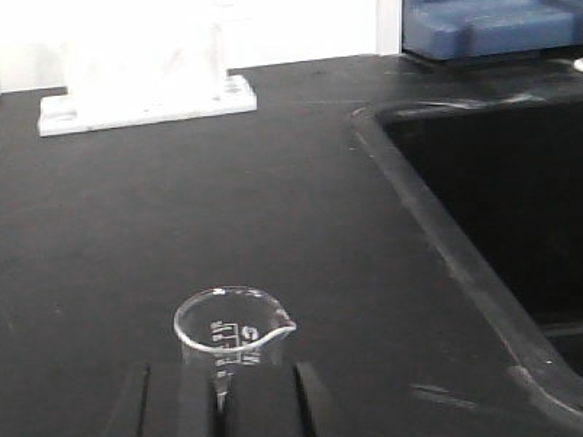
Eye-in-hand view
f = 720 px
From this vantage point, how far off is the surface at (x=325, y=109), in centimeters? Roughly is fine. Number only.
73

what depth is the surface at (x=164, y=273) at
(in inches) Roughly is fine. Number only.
18

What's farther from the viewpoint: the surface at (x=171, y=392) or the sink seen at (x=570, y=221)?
sink seen at (x=570, y=221)

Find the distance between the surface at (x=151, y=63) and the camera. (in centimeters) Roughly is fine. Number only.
72

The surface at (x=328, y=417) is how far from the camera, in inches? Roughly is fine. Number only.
4

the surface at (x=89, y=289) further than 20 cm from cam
yes

